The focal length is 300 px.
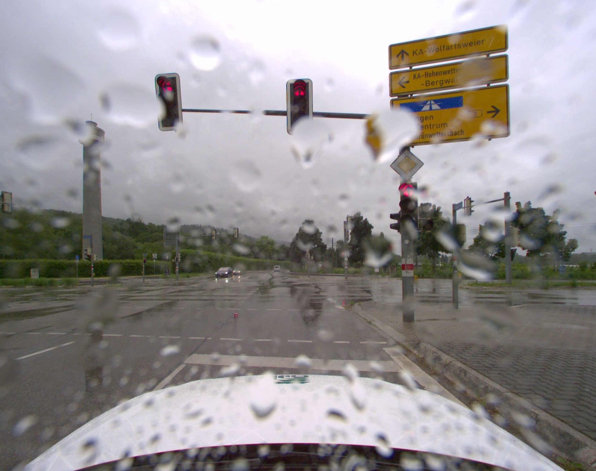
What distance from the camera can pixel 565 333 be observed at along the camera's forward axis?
6.47 meters

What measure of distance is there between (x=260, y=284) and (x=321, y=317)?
14701mm

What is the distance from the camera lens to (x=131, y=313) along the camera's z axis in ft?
29.9

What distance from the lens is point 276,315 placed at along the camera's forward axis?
8547 mm

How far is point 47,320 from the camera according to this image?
796cm

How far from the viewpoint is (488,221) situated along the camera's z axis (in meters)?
53.5

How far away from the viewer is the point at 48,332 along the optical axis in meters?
6.48

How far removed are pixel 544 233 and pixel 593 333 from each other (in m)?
36.3

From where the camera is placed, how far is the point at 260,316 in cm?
842

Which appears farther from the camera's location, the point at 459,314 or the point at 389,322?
the point at 459,314

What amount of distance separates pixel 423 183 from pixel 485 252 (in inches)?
2077

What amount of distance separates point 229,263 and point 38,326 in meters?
61.2

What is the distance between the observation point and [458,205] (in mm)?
9938

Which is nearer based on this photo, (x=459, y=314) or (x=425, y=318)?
(x=425, y=318)

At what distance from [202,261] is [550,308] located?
47.3 metres

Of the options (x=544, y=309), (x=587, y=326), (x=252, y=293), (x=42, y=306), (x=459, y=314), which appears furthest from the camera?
(x=252, y=293)

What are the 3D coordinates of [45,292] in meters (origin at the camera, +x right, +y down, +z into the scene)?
(-21.67, 4.83, 24.08)

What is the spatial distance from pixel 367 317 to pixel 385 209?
2.92 metres

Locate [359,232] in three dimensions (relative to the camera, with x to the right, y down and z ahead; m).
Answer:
(9.08, -0.29, 45.82)

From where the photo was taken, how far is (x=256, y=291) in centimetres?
1681

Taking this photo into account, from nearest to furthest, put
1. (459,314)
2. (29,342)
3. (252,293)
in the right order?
(29,342)
(459,314)
(252,293)

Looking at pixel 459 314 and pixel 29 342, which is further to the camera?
pixel 459 314

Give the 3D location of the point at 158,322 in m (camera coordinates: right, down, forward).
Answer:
(-3.85, 2.35, 7.81)
